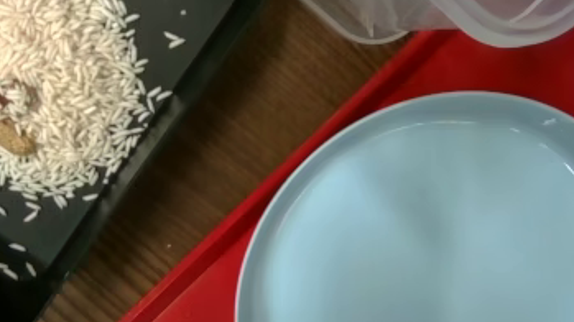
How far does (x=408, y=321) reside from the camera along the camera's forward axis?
0.814ft

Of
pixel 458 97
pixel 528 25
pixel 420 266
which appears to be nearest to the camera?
pixel 528 25

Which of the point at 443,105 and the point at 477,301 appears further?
the point at 477,301

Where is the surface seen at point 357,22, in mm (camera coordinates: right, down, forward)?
(27, -55, 218)

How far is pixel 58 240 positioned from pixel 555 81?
0.227 meters

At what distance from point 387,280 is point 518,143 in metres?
0.082

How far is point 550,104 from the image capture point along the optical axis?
0.797 ft

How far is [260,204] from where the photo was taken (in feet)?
0.730

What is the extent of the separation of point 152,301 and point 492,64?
0.579 feet

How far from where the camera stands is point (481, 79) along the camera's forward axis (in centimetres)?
23.7

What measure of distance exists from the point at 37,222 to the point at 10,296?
0.034 m

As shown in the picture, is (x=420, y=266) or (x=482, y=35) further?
(x=420, y=266)

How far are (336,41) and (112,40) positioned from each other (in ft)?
0.303

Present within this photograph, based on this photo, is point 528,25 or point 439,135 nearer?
point 528,25

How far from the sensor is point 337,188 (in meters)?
0.233

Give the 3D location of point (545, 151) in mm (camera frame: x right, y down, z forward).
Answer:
(111, -3, 241)

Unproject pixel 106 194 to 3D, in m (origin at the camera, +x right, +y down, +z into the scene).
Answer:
(-0.078, 0.015, 0.224)

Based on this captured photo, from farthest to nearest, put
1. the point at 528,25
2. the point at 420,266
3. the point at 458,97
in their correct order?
1. the point at 420,266
2. the point at 458,97
3. the point at 528,25

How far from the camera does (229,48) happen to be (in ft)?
0.658

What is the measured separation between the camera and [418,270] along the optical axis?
0.245 meters

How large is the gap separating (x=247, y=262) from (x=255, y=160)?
0.146 ft

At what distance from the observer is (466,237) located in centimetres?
24.5

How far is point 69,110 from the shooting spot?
0.212 m
